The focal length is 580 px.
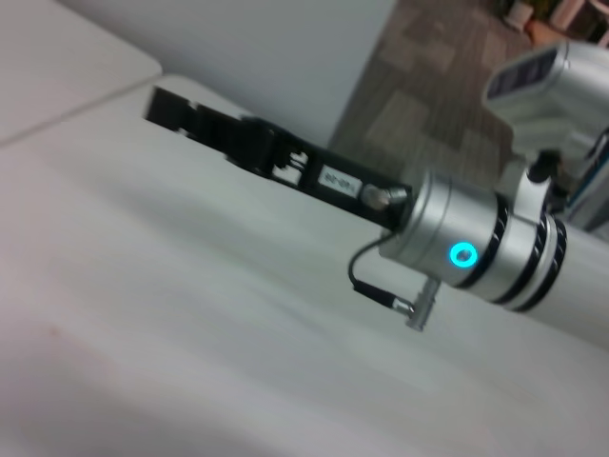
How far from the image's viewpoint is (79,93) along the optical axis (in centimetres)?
55.2

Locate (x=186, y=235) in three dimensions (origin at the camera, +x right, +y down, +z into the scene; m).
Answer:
(-0.088, 0.003, 0.453)

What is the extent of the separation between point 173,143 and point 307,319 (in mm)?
228

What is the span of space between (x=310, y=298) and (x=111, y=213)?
0.540ft

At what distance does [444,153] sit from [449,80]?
1.083m

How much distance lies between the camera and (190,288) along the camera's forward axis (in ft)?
1.346

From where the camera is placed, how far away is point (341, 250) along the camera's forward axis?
20.52 inches

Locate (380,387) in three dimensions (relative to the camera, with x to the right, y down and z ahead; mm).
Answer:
(57, 110, 408)

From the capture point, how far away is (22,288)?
0.355 metres

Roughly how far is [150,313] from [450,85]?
3.357m

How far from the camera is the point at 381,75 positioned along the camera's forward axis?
122.24 inches

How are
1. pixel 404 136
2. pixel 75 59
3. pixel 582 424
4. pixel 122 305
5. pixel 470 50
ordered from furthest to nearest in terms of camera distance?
pixel 470 50
pixel 404 136
pixel 75 59
pixel 582 424
pixel 122 305

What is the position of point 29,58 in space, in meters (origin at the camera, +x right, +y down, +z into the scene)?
(-0.260, -0.167, 0.566)

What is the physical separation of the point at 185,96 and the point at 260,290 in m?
0.293

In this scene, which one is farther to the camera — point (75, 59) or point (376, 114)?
point (376, 114)

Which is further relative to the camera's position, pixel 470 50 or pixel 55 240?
pixel 470 50

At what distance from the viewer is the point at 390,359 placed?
435 mm

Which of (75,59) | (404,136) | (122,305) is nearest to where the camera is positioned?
(122,305)

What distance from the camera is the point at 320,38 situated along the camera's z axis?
0.633m

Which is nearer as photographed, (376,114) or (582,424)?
(582,424)

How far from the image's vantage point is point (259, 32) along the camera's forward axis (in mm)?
649

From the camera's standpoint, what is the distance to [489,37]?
4826 mm

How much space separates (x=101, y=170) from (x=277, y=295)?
0.582ft
